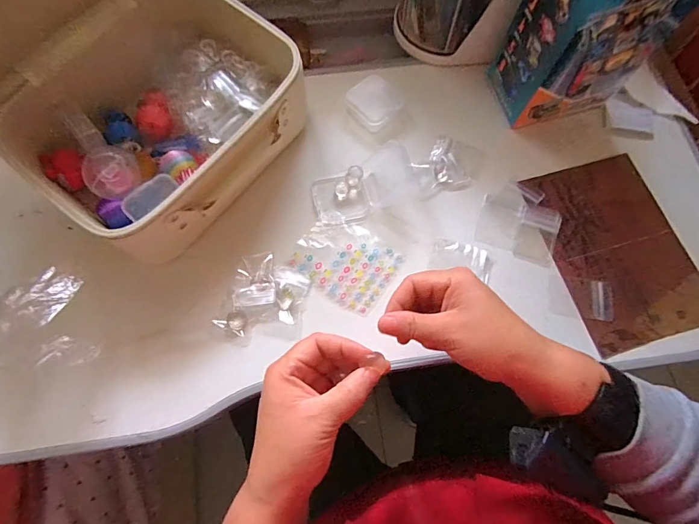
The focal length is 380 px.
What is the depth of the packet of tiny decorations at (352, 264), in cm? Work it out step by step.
Edges: (304, 234), (384, 292)
Real span ~ 10.0 cm
Span in pixels = sqrt((384 - 304)**2 + (292 - 234)**2) = 99 px
Distance from the camera = focal length * real span / span in pixels = 380 * 10.0 / 99 = 38.4 cm
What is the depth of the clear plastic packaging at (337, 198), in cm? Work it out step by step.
Edges: (313, 203), (367, 191)
Real span ~ 5.9 cm
Span in pixels = sqrt((367 - 313)**2 + (203 - 191)**2) = 55 px
Distance from the camera = focal length * real span / span in pixels = 380 * 5.9 / 55 = 40.8 cm
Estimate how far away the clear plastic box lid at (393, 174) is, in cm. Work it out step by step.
Edges: (386, 143), (405, 201)
Real span ~ 6.7 cm
Span in pixels = sqrt((405 - 386)**2 + (201 - 143)**2) = 61 px
Distance from the camera = focal length * real span / span in pixels = 380 * 6.7 / 61 = 41.7 cm
